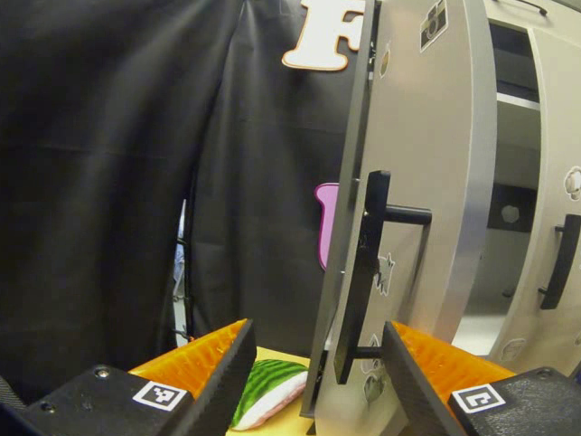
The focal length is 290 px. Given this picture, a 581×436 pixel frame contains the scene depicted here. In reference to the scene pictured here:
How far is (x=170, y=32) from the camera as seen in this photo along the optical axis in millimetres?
526

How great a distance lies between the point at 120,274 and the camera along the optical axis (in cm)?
59.1

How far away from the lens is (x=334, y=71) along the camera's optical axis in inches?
24.13

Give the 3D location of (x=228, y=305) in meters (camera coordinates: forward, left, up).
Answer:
(0.756, 0.176, -0.274)

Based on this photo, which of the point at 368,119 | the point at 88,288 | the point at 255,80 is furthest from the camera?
the point at 255,80

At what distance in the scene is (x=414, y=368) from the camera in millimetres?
89

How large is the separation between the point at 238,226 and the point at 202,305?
0.271 m

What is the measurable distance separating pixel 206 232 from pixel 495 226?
0.717m

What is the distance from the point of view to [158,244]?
0.671 metres

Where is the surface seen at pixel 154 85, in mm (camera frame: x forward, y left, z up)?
(555, 330, 337)

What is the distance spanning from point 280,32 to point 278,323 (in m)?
0.923

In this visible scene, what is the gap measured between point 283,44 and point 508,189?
724mm

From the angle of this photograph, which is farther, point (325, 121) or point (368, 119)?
point (325, 121)

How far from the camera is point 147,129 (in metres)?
0.581

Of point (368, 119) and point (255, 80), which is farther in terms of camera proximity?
point (255, 80)

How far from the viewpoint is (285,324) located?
2.470 ft

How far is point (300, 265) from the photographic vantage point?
2.324 ft

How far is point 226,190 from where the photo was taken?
0.710 metres

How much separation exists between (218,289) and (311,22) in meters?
0.856

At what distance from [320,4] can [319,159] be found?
0.520 metres

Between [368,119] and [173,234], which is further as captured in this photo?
[173,234]

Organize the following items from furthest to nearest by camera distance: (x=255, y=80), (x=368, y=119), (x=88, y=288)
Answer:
(x=255, y=80) > (x=88, y=288) > (x=368, y=119)

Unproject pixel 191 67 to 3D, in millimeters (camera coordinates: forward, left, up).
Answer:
(623, 272, 430)
